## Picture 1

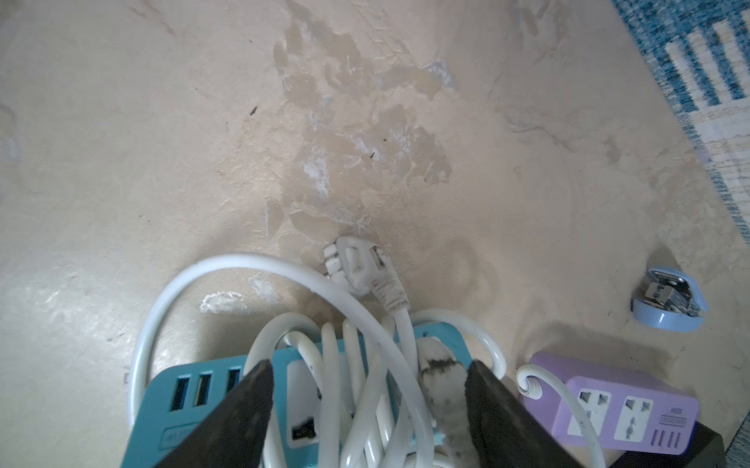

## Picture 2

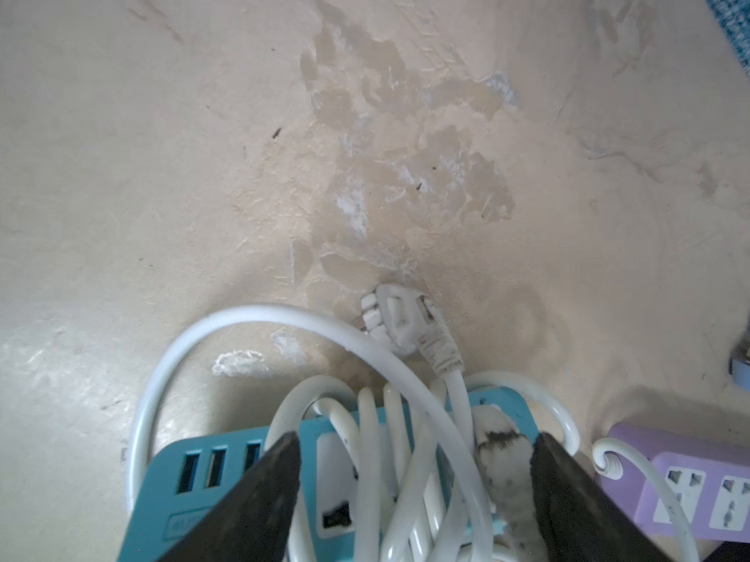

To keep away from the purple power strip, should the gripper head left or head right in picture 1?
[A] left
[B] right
A
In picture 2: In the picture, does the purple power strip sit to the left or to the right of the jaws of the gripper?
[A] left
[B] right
B
